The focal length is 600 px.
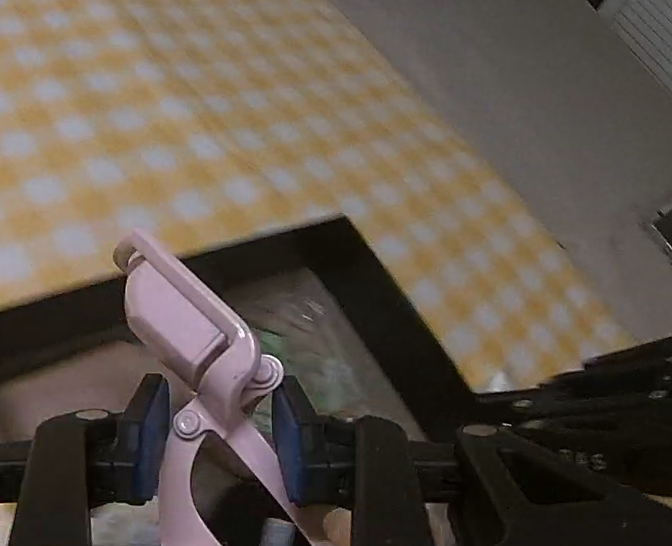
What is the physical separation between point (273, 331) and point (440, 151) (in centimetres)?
29.1

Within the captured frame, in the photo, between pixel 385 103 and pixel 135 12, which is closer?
pixel 135 12

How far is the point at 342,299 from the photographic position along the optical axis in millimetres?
324

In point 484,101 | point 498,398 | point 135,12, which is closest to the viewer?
point 498,398

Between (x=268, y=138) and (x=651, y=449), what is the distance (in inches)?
13.36

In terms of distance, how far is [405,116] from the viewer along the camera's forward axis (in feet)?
1.778

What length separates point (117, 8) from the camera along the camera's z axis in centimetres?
43.2

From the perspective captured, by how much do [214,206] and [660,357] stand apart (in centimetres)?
26.3

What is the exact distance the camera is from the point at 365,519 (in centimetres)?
7.4

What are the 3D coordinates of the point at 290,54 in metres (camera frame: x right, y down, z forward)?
(-0.037, -0.198, 0.522)

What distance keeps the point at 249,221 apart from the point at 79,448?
29.0 cm

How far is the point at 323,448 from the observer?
0.348ft

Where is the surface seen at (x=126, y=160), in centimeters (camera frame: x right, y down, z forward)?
(-12.7, -6.9, 34.8)

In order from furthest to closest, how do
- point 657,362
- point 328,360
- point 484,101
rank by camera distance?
point 484,101 > point 328,360 > point 657,362

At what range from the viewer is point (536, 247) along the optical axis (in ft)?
1.685

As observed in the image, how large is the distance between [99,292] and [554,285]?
389mm

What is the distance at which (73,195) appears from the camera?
31.4 cm

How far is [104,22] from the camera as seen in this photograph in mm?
414

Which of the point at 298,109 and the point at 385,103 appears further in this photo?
the point at 385,103

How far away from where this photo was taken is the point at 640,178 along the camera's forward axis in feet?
2.454

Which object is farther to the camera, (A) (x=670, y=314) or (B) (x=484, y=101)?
(B) (x=484, y=101)

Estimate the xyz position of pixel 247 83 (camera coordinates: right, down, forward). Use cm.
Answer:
(-6.8, -15.2, 46.2)

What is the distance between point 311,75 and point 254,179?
0.555 feet
